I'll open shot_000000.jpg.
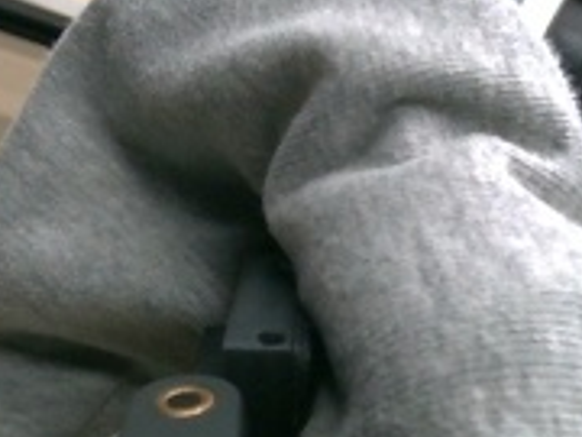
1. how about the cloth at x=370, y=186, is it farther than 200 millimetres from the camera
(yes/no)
no
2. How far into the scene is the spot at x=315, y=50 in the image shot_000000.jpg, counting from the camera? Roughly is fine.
90 millimetres
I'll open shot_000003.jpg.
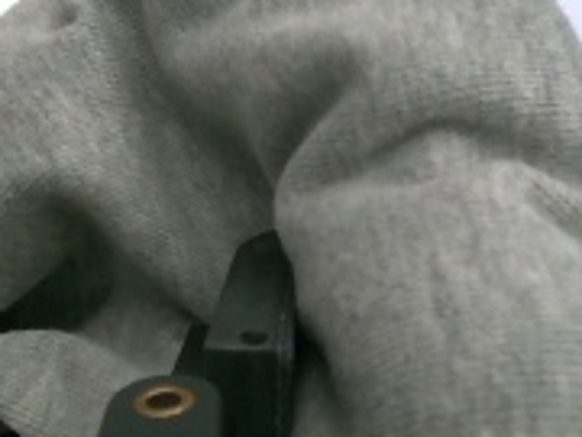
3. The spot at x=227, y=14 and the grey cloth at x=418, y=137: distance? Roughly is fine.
36 millimetres
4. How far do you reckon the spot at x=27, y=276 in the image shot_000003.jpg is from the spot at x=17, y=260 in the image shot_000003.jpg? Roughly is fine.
5 millimetres
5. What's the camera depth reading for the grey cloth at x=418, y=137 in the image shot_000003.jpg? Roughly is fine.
84 millimetres
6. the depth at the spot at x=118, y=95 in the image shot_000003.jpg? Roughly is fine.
117 millimetres
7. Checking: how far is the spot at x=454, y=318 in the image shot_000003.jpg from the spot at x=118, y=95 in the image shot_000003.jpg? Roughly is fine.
71 millimetres
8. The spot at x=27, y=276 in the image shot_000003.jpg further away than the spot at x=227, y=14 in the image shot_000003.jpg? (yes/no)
yes
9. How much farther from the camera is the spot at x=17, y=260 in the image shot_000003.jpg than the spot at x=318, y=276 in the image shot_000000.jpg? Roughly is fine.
38 millimetres
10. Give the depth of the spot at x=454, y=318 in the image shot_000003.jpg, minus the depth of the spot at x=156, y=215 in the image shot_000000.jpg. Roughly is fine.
-40 millimetres
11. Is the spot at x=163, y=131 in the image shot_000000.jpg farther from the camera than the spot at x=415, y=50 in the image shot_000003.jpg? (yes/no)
yes
